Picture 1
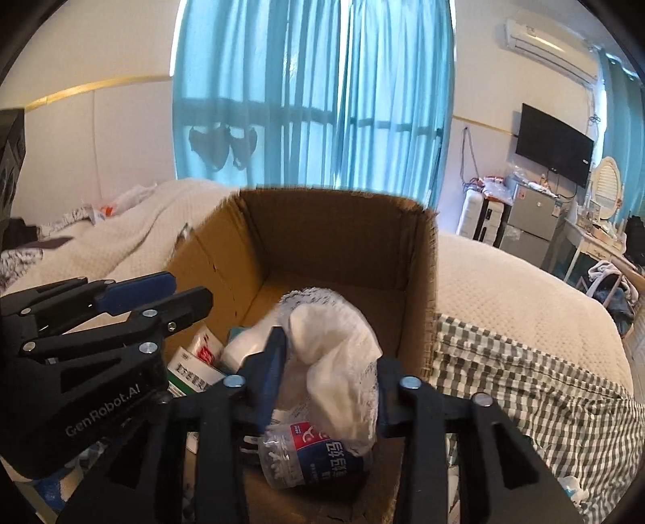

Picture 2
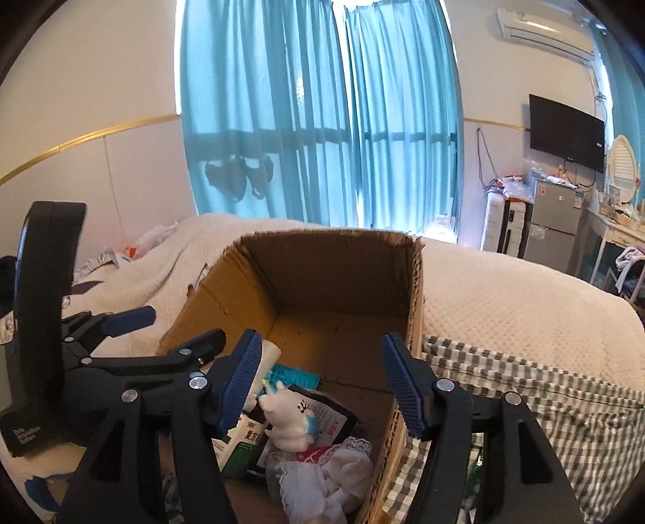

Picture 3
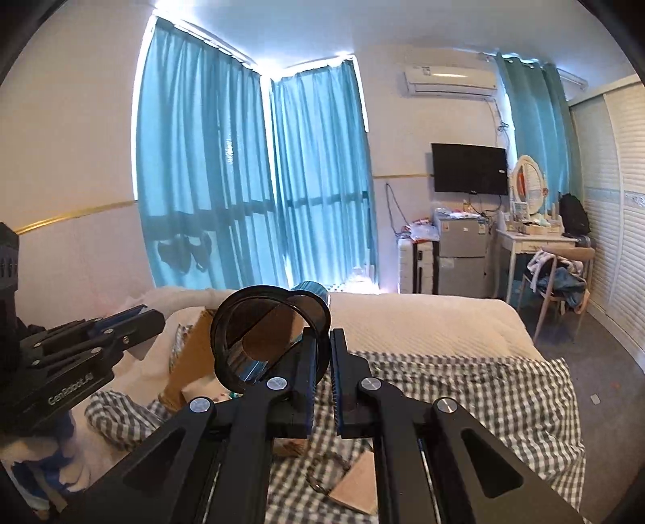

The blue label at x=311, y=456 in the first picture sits 0.15 meters from the camera.
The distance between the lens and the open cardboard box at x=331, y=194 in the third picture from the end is 0.24 meters.
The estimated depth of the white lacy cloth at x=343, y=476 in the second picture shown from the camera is 0.13 meters.
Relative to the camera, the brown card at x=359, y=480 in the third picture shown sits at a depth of 0.26 meters.
